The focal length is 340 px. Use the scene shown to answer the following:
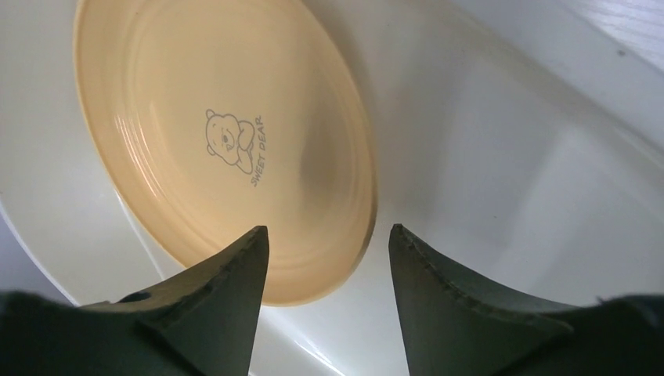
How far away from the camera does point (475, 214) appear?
159mm

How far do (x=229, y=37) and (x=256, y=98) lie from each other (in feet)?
0.105

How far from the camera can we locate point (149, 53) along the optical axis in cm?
19.6

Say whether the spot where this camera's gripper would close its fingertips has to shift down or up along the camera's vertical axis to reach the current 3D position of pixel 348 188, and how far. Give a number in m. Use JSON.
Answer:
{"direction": "up", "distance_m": 0.019}

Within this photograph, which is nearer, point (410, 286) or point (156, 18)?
point (410, 286)

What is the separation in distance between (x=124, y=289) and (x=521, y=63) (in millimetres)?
286

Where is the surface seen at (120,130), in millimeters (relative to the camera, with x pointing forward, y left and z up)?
(222, 140, 40)

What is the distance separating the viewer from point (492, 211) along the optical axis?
0.155 m

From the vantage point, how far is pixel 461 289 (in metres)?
0.078

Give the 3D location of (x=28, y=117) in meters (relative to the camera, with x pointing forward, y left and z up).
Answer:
(0.201, 0.183, 0.044)

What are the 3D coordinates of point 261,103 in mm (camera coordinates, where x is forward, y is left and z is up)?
(180, 38, 47)

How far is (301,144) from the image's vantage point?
18.0 centimetres

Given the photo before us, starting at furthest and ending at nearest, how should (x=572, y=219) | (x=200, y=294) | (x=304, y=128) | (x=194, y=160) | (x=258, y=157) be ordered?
(x=194, y=160)
(x=258, y=157)
(x=304, y=128)
(x=572, y=219)
(x=200, y=294)

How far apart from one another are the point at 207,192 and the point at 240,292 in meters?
0.140

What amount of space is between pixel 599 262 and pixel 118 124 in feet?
0.907

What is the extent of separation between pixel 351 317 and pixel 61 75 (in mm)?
237

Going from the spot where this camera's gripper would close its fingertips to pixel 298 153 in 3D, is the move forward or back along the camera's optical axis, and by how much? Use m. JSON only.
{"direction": "forward", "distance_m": 0.033}

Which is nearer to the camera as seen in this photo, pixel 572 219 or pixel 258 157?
pixel 572 219

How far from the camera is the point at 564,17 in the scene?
4.45 inches

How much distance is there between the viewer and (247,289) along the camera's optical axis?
10.8cm

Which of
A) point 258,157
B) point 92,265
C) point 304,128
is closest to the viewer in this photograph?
point 304,128

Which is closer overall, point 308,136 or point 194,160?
point 308,136

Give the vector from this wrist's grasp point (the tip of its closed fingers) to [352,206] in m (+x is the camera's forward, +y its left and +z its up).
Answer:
(0.031, -0.012, 0.010)

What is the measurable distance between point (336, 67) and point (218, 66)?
0.070 m

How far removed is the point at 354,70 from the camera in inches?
6.09

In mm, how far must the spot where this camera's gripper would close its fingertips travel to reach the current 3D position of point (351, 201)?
34

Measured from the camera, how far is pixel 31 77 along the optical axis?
0.191m
